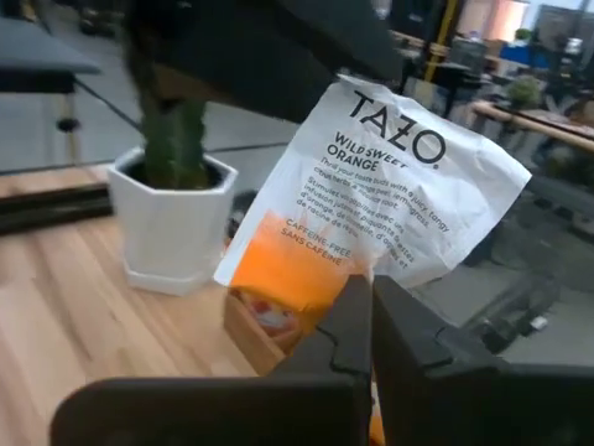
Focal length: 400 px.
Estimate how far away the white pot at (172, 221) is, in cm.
44.1
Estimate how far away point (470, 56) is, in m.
2.981
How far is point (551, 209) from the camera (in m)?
2.629
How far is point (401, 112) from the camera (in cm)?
11.7
